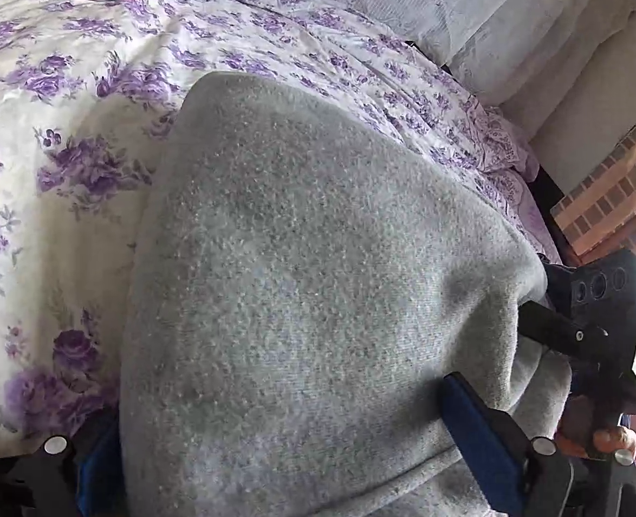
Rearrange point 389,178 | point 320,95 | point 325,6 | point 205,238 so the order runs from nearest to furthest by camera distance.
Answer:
point 205,238
point 389,178
point 320,95
point 325,6

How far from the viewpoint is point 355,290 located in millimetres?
99

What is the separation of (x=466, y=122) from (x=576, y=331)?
0.766 m

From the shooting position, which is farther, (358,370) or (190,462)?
(358,370)

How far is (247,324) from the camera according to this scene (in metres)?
0.080

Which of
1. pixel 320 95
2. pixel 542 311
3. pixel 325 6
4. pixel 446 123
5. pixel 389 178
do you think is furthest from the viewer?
pixel 446 123

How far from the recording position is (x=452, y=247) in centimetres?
12.7

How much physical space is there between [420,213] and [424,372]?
0.195 feet

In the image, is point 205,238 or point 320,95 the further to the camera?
point 320,95

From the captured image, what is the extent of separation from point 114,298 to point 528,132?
1.180 m

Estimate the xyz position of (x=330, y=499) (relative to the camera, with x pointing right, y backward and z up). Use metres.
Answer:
(0.004, -0.073, -0.065)

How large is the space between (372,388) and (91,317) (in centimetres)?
9.4

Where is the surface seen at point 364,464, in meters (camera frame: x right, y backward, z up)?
(0.014, -0.083, -0.059)

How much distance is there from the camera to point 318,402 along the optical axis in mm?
82

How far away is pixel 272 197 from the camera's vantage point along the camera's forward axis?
0.099 meters

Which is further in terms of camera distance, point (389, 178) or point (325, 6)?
point (325, 6)

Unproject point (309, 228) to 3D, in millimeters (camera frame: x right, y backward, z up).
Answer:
(-3, -100, 9)

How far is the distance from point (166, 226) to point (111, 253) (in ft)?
0.139

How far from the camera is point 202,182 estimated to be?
3.73 inches

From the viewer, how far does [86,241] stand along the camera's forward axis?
10.4cm

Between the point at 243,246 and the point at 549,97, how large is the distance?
116.1 cm

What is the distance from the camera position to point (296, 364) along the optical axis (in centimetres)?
8.3

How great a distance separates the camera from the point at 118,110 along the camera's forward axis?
0.152m
